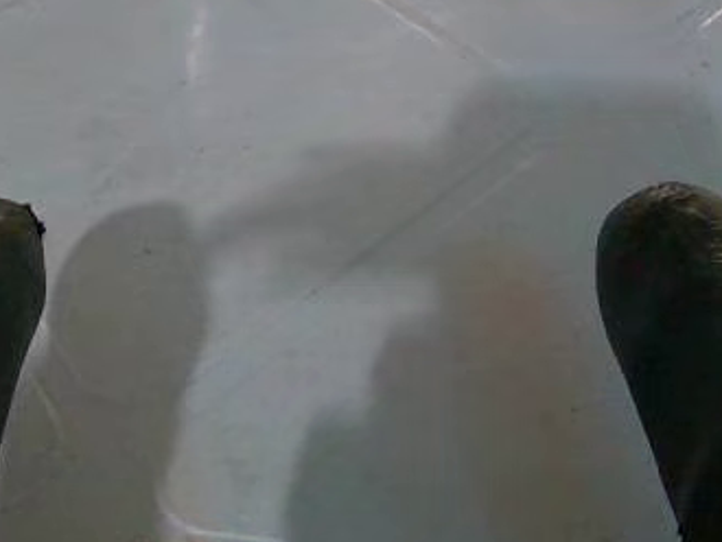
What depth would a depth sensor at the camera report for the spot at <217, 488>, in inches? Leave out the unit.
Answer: 4.4
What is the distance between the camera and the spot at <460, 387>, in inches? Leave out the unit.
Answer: 5.0
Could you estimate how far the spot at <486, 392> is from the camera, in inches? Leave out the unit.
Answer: 5.0
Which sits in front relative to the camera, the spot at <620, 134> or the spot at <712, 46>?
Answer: spot at <620, 134>
